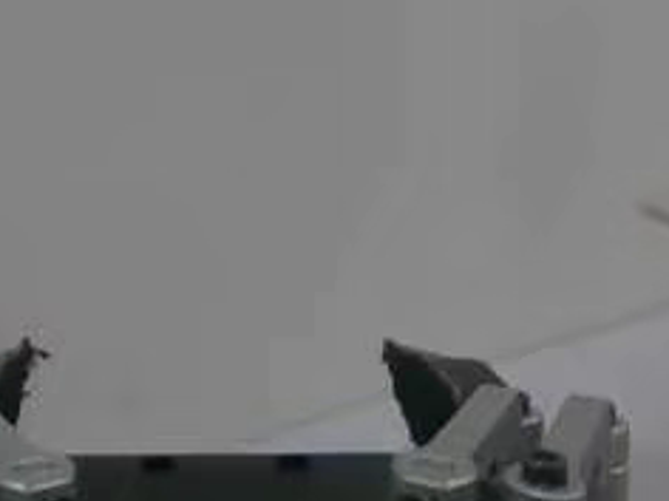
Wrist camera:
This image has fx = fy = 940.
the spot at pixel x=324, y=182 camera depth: 0.681 m.
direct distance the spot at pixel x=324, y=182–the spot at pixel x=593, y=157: 0.193 m.
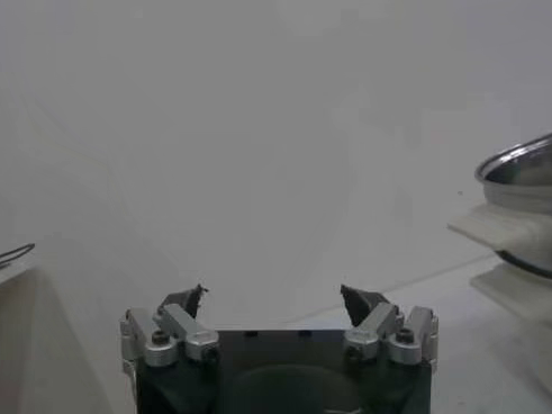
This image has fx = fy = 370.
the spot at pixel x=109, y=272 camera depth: 0.678 m.
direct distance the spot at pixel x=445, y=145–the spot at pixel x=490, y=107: 0.095 m.
